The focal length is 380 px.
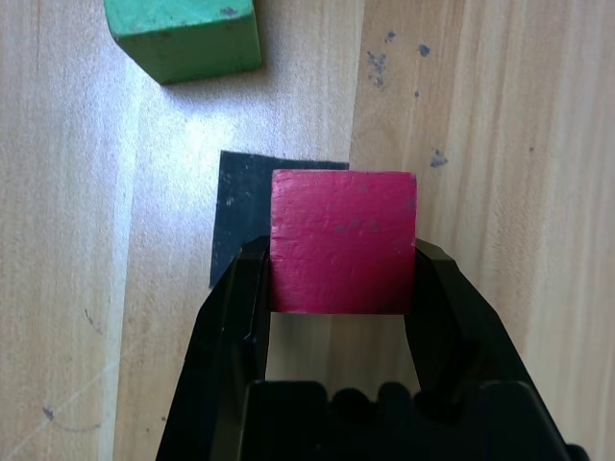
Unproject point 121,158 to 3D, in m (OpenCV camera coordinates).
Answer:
(-0.069, -0.027, 0.143)

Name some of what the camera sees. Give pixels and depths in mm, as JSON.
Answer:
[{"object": "red block", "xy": [341, 240], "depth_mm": 103}]

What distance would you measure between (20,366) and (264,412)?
137mm

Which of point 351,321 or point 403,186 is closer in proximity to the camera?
point 403,186

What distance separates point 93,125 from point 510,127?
0.161m

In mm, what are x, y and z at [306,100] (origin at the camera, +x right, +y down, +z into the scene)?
(1, -50, 146)

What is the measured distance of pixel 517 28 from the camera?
0.484ft

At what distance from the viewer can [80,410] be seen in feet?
0.482

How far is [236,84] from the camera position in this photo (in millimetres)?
144

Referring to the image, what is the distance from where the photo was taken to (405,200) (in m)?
0.102

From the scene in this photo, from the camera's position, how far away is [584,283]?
15.3 cm

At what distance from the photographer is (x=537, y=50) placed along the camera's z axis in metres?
0.148

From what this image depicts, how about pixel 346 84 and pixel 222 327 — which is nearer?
pixel 222 327

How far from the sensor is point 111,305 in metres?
0.146

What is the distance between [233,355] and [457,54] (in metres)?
0.139

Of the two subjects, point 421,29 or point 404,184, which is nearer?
point 404,184

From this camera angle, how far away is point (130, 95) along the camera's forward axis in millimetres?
142

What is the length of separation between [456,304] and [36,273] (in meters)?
0.149
